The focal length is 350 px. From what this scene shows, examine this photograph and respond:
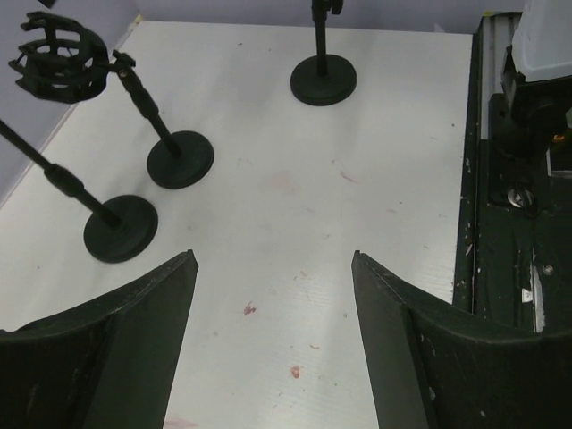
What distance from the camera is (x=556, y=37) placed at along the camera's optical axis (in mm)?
326

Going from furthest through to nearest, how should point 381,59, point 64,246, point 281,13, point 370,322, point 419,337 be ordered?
point 281,13 → point 381,59 → point 64,246 → point 370,322 → point 419,337

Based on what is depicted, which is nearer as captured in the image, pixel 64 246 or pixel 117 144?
pixel 64 246

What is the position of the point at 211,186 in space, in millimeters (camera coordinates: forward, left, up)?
(540, 119, 50)

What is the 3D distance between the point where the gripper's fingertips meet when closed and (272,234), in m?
0.335

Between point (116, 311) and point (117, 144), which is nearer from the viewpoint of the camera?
point (116, 311)

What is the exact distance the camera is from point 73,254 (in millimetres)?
516

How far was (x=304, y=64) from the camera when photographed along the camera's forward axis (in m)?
0.618

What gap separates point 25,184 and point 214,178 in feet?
1.138

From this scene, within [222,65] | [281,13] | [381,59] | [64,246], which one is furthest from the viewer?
[281,13]

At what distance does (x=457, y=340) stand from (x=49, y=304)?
1.847ft

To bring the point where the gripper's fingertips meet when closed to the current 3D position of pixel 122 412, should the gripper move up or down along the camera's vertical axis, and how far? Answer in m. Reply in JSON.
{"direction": "down", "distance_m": 0.030}

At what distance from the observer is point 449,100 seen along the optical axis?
55.5 centimetres

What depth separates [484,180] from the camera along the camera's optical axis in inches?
18.72

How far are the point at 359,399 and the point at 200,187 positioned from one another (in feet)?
1.196

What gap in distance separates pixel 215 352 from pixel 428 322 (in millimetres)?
387

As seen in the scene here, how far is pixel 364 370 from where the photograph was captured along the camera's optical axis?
386 millimetres

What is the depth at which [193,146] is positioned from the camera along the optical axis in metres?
0.567

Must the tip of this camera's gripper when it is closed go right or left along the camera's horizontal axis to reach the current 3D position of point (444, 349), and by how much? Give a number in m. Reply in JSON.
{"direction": "right", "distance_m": 0.035}

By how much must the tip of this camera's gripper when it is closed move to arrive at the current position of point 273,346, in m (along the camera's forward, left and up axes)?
(0.264, 0.012, -0.132)

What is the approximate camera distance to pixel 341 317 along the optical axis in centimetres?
41.7

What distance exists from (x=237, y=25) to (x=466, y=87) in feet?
1.562

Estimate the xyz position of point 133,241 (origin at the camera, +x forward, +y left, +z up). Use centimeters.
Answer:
(49.5, 22.0, -3.3)

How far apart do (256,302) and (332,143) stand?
27.0 centimetres

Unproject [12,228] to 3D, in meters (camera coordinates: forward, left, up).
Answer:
(0.557, 0.443, -0.016)

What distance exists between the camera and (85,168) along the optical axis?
23.54 inches

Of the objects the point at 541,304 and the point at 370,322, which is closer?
the point at 370,322
